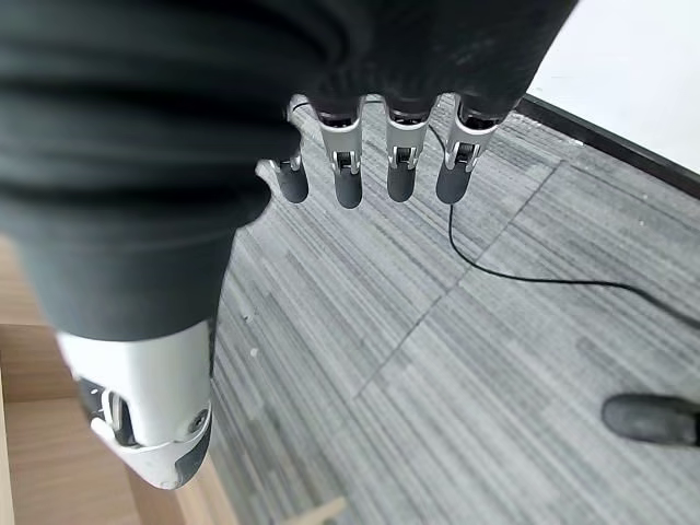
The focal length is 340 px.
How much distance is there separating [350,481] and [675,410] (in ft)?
1.882

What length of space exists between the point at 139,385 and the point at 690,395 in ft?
2.188

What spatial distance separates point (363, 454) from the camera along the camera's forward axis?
0.739 meters

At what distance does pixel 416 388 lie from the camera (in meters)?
0.692

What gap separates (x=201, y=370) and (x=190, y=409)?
1.3cm

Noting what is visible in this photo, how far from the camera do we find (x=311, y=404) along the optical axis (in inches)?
33.29

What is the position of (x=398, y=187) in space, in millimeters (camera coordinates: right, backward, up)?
(34, -179, 48)

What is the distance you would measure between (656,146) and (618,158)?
0.061 meters

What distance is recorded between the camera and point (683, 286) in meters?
0.485

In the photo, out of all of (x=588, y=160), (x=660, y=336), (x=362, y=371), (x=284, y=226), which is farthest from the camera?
(x=284, y=226)

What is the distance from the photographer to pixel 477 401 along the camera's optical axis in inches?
24.41

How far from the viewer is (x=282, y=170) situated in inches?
5.75

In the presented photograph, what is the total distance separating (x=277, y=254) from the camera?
1015 millimetres

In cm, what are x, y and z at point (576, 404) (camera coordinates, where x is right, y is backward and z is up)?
(37.6, -53.5, -19.1)

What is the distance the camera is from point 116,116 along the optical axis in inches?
1.76

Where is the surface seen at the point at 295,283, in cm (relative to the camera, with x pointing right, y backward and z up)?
(-10.3, -94.8, -1.0)

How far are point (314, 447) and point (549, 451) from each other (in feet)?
1.605

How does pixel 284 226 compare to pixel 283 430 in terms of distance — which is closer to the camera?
pixel 283 430

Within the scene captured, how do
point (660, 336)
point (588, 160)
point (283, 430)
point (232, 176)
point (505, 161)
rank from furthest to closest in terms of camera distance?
point (283, 430), point (505, 161), point (588, 160), point (660, 336), point (232, 176)

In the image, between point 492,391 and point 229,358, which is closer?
point 492,391

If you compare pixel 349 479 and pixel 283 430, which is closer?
pixel 349 479

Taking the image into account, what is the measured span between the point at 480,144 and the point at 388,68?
0.074 m

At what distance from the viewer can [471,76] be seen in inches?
3.16
